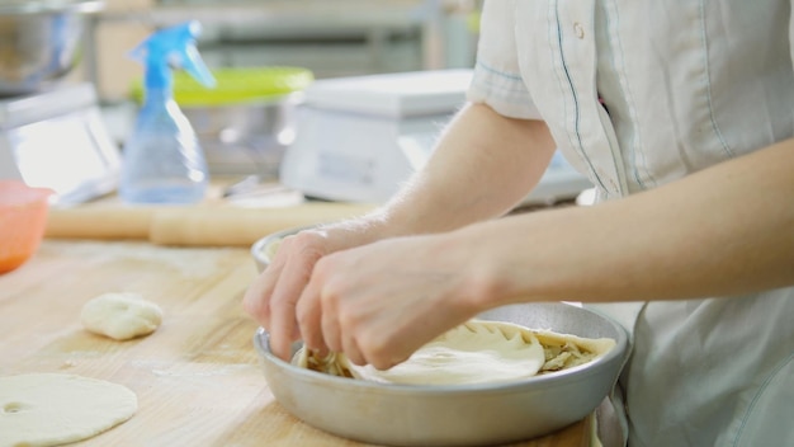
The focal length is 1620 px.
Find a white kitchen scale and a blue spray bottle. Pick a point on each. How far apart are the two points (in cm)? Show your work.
White kitchen scale: pixel (386, 136), depth ≈ 201.3 cm
Blue spray bottle: pixel (165, 125), depth ≈ 205.8 cm
Difference across the image ≈ 28.2 cm
Depth difference = 205.8 − 201.3 = 4.5 cm
Distance = √(difference across the image² + depth difference²) = √(28.2² + 4.5²) = 28.6 cm
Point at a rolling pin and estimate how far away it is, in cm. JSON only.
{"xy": [192, 222], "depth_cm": 188.7}
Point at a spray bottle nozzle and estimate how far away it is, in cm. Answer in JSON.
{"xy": [173, 55], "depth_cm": 204.9}
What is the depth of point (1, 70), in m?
1.997
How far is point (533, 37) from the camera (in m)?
1.453
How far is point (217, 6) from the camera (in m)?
2.633
